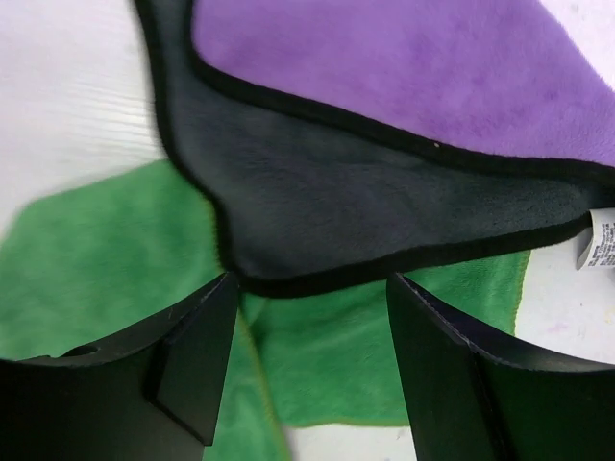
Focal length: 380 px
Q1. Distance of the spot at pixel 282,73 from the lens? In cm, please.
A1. 18.2 cm

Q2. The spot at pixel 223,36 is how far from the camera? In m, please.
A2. 0.181 m

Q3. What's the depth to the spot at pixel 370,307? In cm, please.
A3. 21.7 cm

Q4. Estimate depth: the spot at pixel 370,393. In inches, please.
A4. 9.0 in

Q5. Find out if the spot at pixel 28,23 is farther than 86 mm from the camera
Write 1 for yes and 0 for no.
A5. 1

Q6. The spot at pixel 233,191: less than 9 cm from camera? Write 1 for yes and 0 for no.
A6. 0

